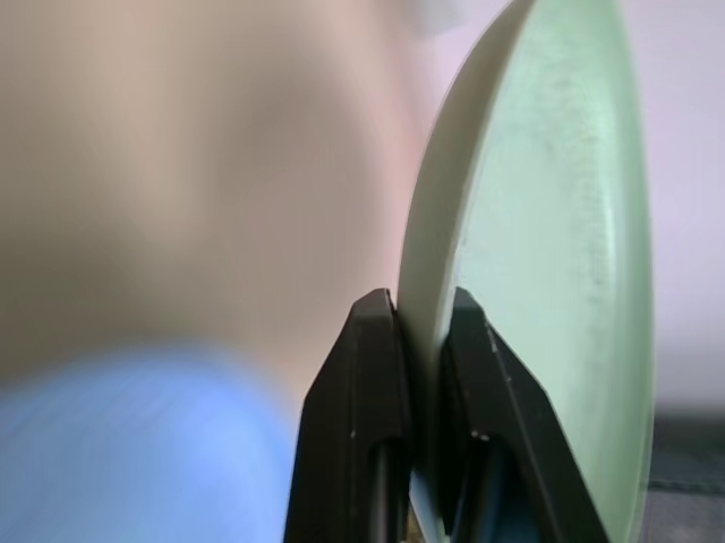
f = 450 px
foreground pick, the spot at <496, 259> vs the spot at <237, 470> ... The spot at <496, 259>.
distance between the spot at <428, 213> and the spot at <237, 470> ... 0.15m.
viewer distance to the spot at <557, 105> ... 0.15m.
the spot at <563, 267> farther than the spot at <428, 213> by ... 0.10m.
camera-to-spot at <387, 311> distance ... 0.08m.
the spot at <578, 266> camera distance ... 0.18m.
